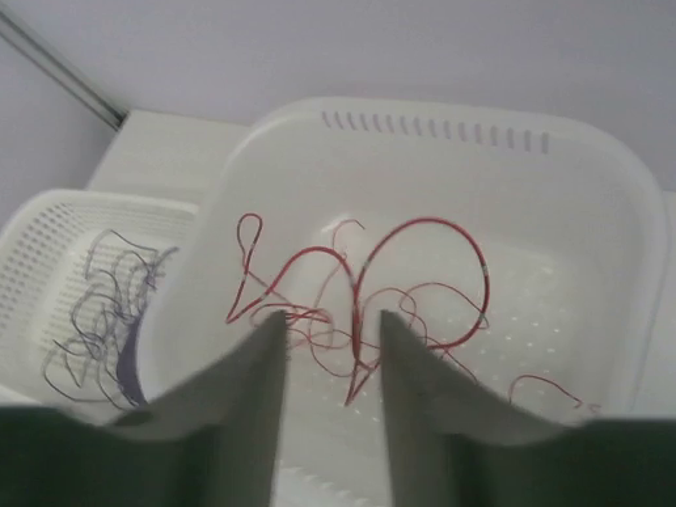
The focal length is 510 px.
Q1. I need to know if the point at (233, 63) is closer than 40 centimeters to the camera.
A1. nope

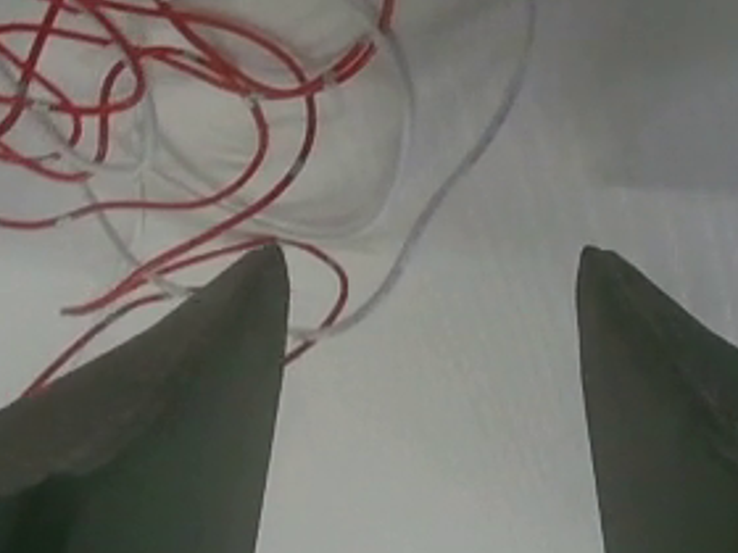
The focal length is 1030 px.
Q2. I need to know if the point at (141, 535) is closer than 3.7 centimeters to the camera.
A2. nope

